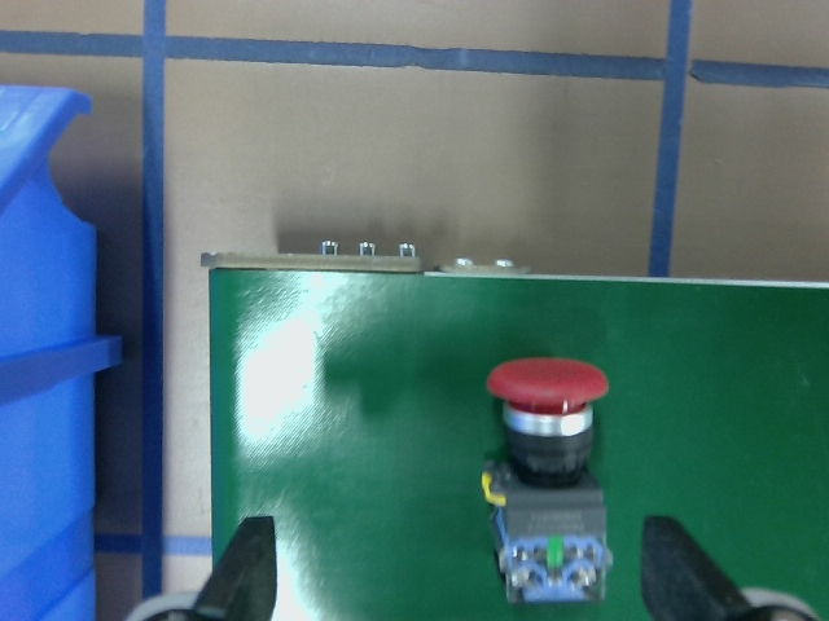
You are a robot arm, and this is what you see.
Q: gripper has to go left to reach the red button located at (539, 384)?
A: Nope.
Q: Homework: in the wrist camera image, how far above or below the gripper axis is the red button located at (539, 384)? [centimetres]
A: 2.6 up
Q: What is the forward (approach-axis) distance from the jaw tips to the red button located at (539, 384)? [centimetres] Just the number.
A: 5.7
